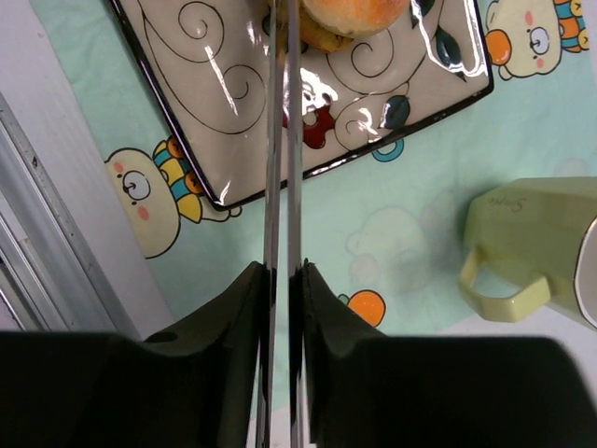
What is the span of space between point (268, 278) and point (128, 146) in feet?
0.519

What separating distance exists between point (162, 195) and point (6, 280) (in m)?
0.116

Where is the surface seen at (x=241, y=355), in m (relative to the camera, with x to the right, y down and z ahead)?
(-0.012, 0.026, 0.077)

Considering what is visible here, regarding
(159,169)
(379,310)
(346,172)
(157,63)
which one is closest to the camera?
(157,63)

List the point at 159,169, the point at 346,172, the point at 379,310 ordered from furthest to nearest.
the point at 379,310 > the point at 346,172 > the point at 159,169

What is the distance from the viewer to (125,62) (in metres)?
0.225

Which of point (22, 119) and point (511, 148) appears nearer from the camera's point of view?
point (22, 119)

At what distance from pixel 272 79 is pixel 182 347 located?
0.677 ft

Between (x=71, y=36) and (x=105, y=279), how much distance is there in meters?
0.153

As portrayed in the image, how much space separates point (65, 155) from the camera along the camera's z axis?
9.02 inches

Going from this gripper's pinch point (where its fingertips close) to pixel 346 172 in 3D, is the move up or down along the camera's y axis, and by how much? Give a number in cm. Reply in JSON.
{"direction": "up", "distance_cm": 5.8}

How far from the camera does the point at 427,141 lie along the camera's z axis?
26.7 cm

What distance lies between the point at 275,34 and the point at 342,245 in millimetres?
147

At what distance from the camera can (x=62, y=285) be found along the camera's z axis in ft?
0.798

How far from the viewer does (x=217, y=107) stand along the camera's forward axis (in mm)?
229

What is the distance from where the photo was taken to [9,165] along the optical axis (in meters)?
0.225

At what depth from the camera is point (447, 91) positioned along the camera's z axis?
0.810 feet

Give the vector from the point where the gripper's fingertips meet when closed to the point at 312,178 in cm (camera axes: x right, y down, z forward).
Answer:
(1.6, -5.2, 10.8)

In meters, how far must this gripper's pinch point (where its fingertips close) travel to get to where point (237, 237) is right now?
0.113

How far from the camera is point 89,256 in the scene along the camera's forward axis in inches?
9.54

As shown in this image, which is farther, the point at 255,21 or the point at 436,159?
the point at 436,159

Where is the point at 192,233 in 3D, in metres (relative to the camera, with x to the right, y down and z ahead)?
(-0.073, 0.003, 0.250)

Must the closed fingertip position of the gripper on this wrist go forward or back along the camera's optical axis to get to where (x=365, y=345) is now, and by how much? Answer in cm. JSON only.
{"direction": "back", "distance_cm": 11.6}

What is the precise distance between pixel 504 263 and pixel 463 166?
0.083 metres

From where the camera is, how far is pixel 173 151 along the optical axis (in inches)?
9.41

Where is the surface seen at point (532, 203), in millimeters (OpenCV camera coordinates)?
(139, -15, 215)
